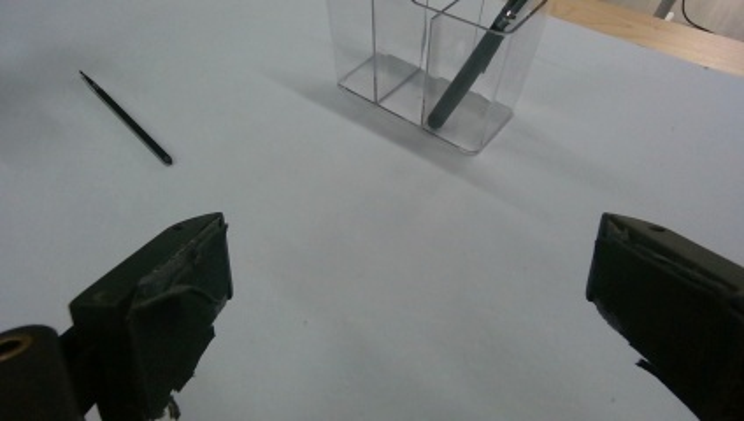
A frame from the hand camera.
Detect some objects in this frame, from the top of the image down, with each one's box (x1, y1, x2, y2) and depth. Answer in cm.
- clear plastic pen holder: [326, 0, 546, 154]; 23.2 cm
- black pen: [426, 0, 528, 130]; 19.8 cm
- black pen: [81, 70, 174, 165]; 30.1 cm

